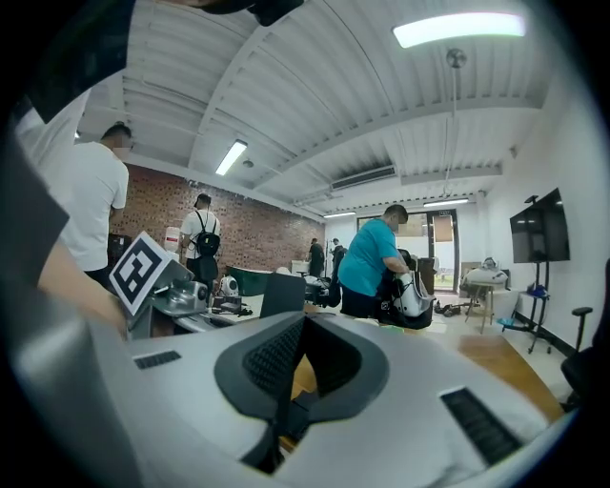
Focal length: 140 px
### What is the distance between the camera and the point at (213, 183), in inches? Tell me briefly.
The camera sees the point at (213, 183) at a depth of 115.0 in.

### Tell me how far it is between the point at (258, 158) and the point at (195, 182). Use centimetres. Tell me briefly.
The point at (195, 182) lies at a distance from the point at (258, 158) of about 154.2 cm.

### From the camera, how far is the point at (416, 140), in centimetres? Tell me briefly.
Seen from the camera, the point at (416, 140) lies at a depth of 168.2 cm.

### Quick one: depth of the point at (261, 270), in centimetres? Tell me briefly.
The point at (261, 270) has a depth from the camera of 393.8 cm.

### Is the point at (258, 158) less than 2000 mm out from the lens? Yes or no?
No

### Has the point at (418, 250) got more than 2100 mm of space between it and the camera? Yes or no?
Yes

